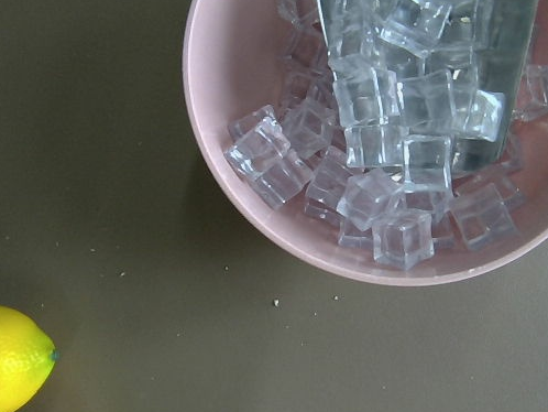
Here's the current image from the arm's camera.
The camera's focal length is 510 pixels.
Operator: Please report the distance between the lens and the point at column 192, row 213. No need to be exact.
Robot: 0.33 metres
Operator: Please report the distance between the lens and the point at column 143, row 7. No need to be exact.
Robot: 0.34 metres
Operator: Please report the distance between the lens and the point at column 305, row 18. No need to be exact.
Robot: 0.28 metres
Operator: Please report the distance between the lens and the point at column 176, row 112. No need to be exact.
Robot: 0.33 metres
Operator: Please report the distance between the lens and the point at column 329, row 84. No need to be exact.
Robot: 0.27 metres
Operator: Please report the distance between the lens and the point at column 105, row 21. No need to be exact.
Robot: 0.34 metres
